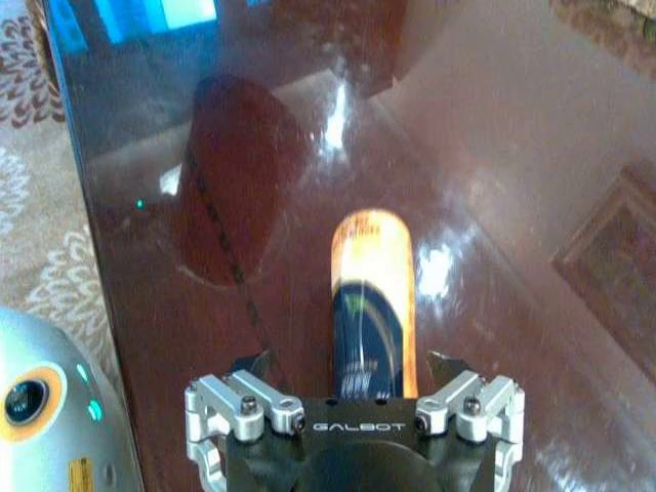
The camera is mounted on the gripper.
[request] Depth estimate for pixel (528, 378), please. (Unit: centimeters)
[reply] Roughly 26.2 centimeters.
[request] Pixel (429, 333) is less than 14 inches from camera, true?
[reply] Yep.
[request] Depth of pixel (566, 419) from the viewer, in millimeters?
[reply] Roughly 248 millimeters.
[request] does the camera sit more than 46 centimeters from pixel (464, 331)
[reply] Nope.
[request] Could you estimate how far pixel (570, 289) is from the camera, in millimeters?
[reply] Roughly 295 millimeters.
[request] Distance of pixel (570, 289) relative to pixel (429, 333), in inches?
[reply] Roughly 5.4 inches.
